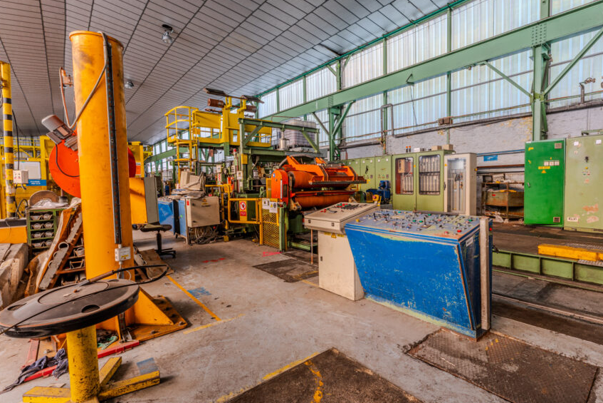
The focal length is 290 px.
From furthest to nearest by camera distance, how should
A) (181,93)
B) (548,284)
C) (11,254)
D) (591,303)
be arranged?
(181,93)
(11,254)
(548,284)
(591,303)

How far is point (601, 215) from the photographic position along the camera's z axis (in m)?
5.11

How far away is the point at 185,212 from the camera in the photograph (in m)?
7.29

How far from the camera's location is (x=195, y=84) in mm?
13172

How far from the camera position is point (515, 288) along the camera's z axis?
141 inches

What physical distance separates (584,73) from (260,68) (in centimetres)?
1026

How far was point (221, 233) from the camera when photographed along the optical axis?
8.03 meters

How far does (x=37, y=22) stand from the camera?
8179 mm

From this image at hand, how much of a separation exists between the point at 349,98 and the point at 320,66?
13.2ft

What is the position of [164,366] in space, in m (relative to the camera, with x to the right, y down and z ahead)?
(-1.10, 1.34, 2.46)

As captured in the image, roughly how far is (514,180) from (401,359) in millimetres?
7700

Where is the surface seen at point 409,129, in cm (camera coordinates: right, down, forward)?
(389, -258, 1007)

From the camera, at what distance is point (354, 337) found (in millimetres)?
2711

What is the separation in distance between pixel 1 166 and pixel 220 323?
21.8ft

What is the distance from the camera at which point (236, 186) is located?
7.65 metres

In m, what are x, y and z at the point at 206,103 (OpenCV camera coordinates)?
(-4.97, -5.22, 15.88)

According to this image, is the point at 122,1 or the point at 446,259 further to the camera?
the point at 122,1

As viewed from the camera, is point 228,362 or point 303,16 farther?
point 303,16

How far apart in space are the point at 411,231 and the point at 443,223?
0.37 metres

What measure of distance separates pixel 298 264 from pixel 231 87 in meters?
11.0

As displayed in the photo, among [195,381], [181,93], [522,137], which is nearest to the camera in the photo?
[195,381]

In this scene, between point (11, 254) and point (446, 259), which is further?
point (11, 254)

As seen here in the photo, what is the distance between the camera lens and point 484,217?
2.61 metres
